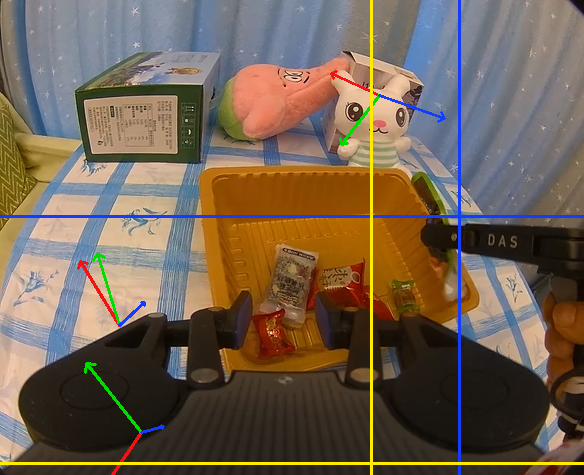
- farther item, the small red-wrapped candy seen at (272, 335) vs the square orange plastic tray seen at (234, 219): the square orange plastic tray
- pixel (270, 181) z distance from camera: 11.7 in
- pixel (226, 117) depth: 16.4 in
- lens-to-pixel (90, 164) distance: 13.7 in
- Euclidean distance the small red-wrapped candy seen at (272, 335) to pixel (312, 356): 2.1 in
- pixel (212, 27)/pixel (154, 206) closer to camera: pixel (154, 206)
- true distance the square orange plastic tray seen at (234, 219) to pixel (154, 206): 4.3 in
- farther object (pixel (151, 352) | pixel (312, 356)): pixel (312, 356)
